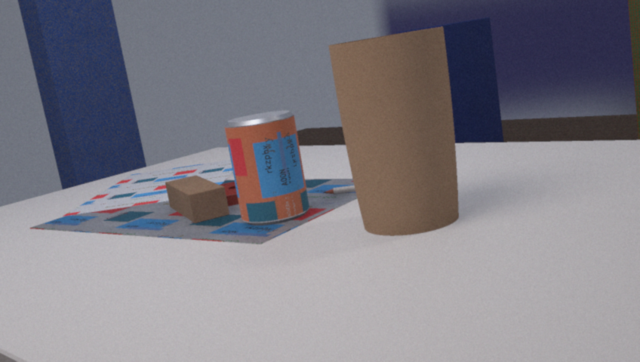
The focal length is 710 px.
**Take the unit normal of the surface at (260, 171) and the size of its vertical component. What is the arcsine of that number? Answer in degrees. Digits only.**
0

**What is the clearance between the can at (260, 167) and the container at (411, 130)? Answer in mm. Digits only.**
80

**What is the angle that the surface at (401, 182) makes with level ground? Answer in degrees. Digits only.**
86

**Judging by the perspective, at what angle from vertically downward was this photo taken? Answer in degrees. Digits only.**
79

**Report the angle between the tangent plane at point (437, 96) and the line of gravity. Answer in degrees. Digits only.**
1

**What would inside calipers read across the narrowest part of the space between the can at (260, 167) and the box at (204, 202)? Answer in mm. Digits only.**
35

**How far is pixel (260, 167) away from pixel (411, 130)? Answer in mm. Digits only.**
186

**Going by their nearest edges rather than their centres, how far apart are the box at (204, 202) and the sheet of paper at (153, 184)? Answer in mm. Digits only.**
26

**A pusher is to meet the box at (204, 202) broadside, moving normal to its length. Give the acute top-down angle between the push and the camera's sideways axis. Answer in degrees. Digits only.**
23

